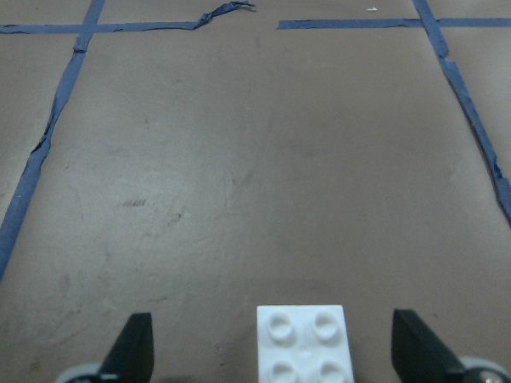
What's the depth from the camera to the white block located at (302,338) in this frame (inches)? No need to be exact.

I'd say 5 inches.

